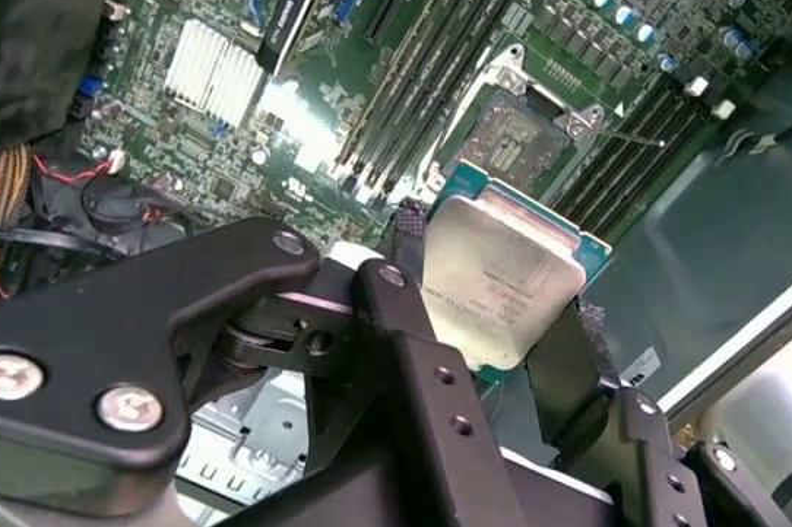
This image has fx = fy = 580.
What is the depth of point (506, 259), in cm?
14.2
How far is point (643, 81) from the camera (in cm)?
31.0
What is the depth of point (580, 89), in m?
0.314
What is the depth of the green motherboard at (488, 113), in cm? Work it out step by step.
True span ≈ 35.7 cm
Edge pixels: (94, 113), (734, 113)
Apparent span = 734 − 94 = 640 px
Distance from the camera = focal length × true span ÷ apparent span = 580 × 35.7 ÷ 640 = 32.4 cm
